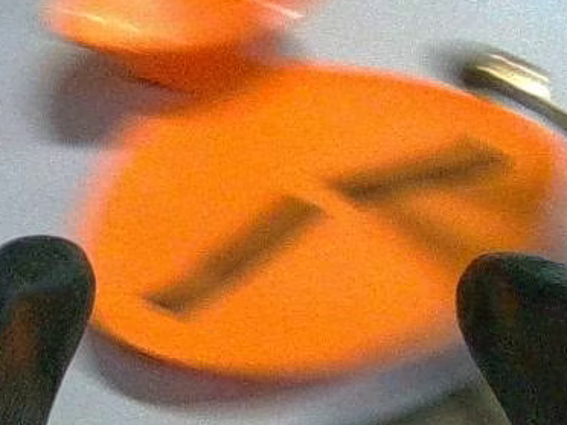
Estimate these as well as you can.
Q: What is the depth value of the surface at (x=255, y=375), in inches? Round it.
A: 9 in
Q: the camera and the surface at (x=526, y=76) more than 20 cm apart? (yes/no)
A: Yes
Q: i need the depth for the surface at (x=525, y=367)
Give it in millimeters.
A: 88 mm
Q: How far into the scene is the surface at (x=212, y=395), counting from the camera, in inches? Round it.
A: 9 in
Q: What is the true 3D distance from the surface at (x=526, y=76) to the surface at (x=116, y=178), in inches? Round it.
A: 9 in
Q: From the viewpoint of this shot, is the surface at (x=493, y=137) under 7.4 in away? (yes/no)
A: No
